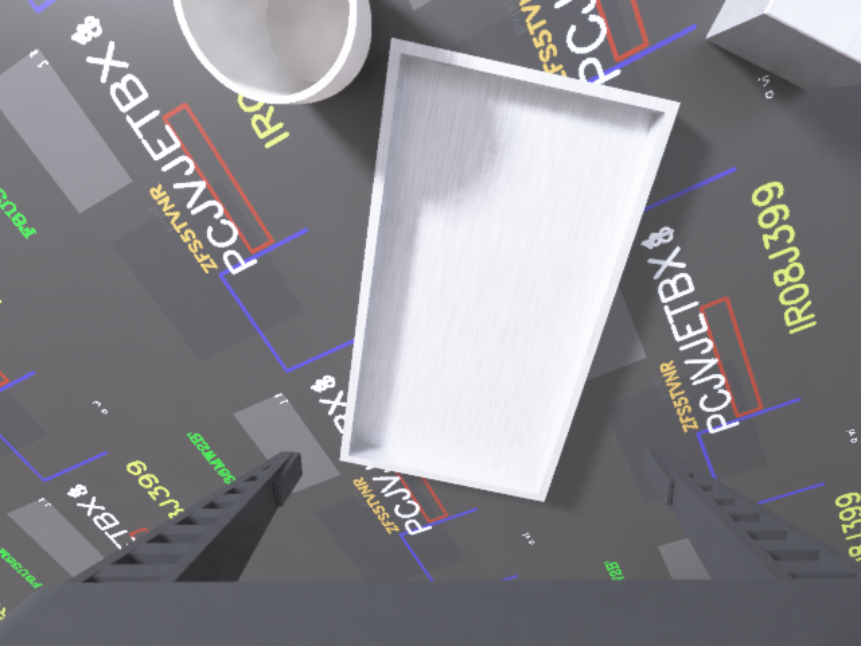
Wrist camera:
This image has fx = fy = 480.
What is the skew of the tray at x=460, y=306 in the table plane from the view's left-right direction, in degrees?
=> 80°
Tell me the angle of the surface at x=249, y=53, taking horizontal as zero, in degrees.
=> 75°
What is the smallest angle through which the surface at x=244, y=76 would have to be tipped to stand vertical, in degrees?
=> 4°
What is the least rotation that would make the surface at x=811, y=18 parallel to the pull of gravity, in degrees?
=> 90°
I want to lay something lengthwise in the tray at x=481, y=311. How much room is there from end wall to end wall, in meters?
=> 0.221 metres
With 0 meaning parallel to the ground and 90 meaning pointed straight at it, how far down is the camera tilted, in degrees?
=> 67°
